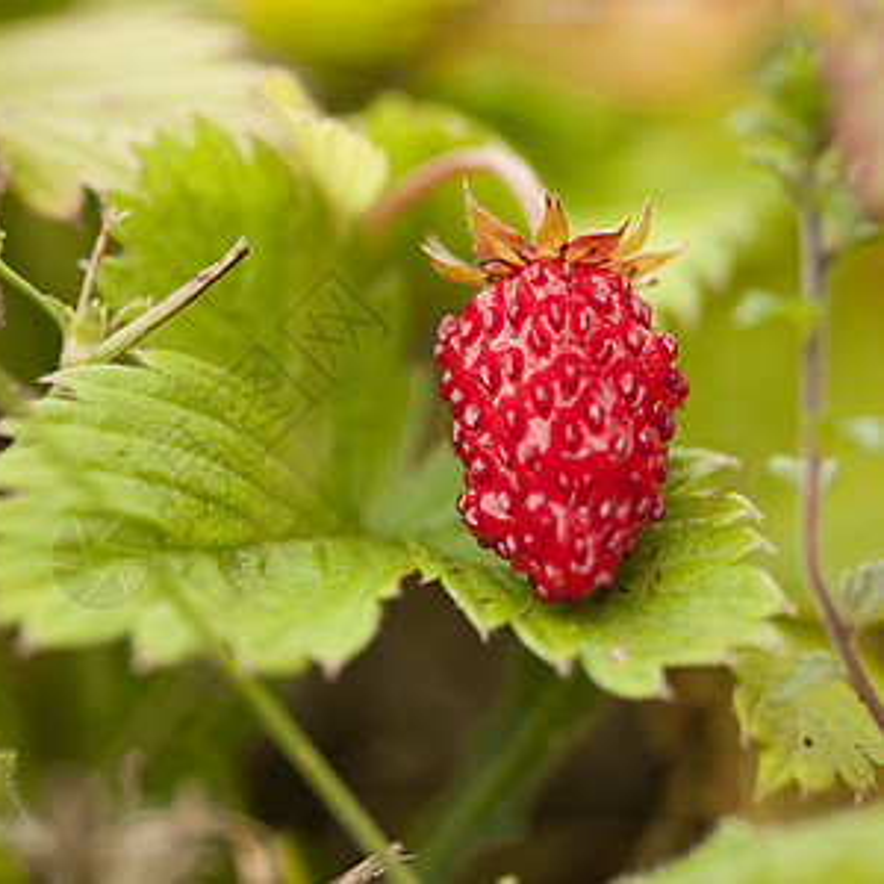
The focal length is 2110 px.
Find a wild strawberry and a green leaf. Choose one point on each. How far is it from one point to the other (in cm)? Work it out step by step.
Wild strawberry: at (558, 396), depth ≈ 10.0 cm
Green leaf: at (30, 98), depth ≈ 13.9 cm
Gap across the image ≈ 3.5 cm
Depth gap = 13.9 - 10.0 = 3.9 cm
Distance = √(gap across the image² + depth gap²) = √(3.5² + 3.9²) = 5.2 cm
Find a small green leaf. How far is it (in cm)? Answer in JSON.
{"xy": [172, 523], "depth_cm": 9.8}
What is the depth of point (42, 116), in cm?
13.5
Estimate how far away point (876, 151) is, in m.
0.142
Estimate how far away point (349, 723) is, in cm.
15.9
